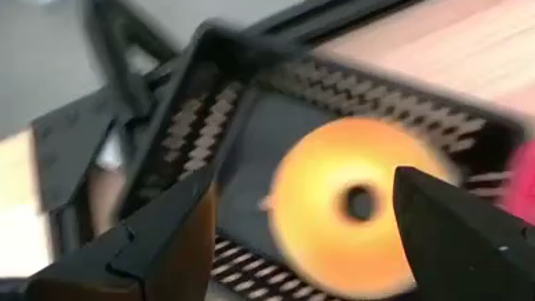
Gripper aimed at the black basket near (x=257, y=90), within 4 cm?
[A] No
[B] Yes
[B]
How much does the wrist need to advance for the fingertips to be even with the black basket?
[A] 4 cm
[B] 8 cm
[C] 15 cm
[C]
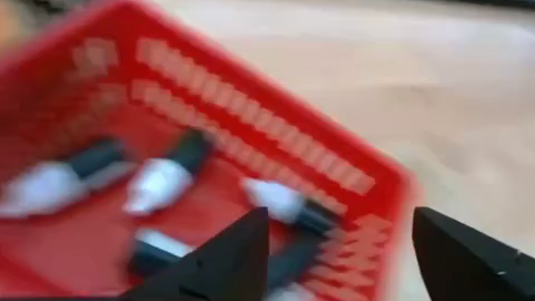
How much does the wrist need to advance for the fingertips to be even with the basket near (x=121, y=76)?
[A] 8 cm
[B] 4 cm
[A]
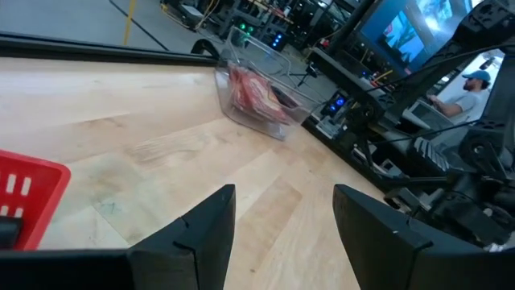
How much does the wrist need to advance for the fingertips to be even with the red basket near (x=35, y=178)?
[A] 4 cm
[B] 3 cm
[A]
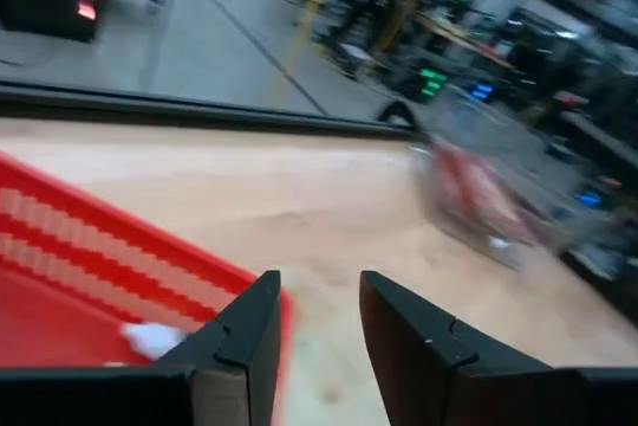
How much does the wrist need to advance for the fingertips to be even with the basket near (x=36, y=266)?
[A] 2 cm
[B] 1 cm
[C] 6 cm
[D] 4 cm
[C]
